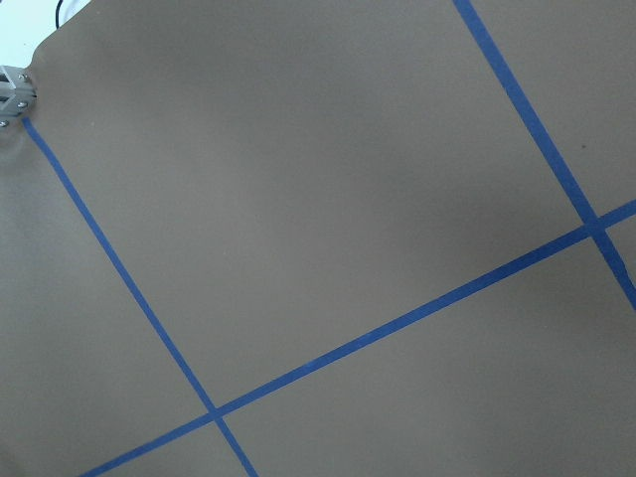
**Question:** Point <72, 459> or point <397, 248>, farther from camera?
**Answer:** Farther: point <72, 459>

**Question:** Point <188, 99> or point <426, 81>, farther from camera?
**Answer:** Farther: point <188, 99>

**Question:** Point <603, 58> or point <212, 96>, farther from camera?
**Answer:** Farther: point <212, 96>

**Question:** Need depth of point <499, 454> from the camera. Roughly is fine.
**Answer:** Approximately 398mm.

